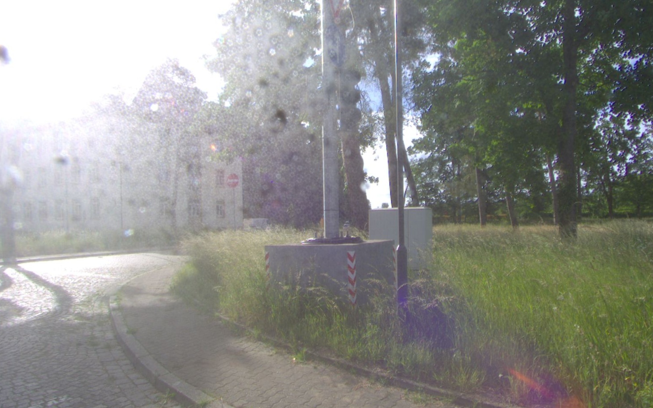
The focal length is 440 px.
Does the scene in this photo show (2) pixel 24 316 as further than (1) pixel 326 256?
Yes

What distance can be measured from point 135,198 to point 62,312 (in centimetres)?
3681

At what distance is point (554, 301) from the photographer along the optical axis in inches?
191

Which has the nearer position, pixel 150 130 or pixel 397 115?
pixel 397 115

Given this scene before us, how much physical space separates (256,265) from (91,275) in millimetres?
10213

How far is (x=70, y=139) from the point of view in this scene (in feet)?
153

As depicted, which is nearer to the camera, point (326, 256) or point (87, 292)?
point (326, 256)

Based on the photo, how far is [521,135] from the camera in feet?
51.2

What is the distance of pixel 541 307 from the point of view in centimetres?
533

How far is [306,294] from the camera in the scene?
558 cm

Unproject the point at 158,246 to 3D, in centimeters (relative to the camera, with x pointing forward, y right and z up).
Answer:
(2725, -1049, -259)

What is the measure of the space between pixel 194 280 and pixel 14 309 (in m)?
3.28

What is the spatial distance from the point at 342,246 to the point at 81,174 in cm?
4736

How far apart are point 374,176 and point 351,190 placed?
37.7 feet

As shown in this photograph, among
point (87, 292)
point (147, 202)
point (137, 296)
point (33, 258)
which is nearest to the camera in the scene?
point (137, 296)

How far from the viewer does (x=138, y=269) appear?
15.3m

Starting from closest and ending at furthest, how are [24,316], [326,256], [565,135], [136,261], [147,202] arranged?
[326,256]
[24,316]
[565,135]
[136,261]
[147,202]

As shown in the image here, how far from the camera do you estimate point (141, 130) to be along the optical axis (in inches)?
1700

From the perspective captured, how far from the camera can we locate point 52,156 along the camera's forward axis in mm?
48000

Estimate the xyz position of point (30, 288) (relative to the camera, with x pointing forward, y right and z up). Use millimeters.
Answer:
(10904, -7388, -2034)

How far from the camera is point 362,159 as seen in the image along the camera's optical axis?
1292 cm

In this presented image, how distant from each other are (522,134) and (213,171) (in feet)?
136

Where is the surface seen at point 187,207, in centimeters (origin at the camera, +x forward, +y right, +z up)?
(4814, -1522, -38)
